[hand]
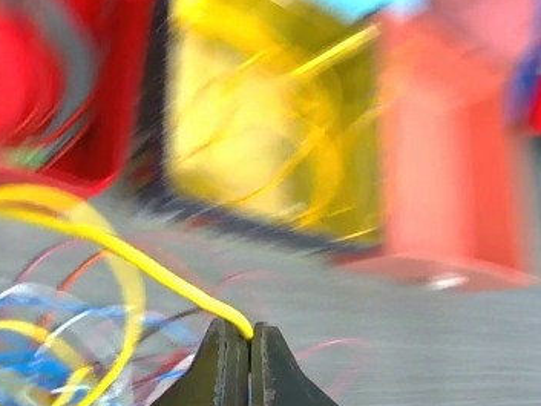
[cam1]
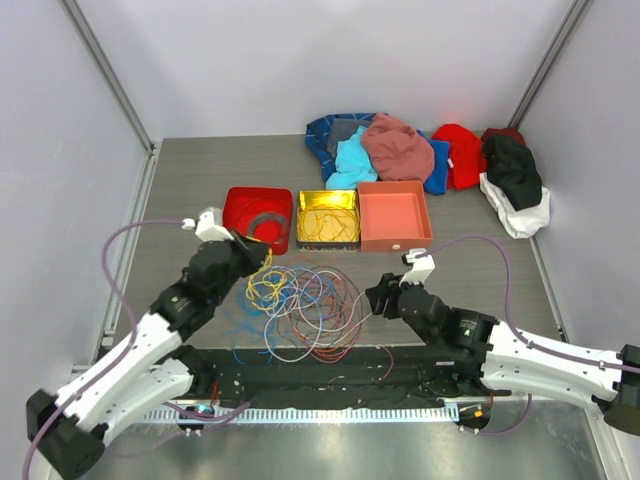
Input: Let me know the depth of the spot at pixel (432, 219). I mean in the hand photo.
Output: about 54 cm
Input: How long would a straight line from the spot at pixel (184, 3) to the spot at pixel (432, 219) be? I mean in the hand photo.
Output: about 29 cm
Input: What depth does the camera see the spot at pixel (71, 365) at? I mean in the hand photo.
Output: about 30 cm
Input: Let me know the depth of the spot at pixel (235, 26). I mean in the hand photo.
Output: about 43 cm
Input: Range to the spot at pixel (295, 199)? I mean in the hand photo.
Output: about 43 cm
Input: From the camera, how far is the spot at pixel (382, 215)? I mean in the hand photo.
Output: about 41 cm
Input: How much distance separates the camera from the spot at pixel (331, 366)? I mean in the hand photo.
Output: about 42 cm
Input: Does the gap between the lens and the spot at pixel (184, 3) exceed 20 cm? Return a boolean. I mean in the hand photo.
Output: true
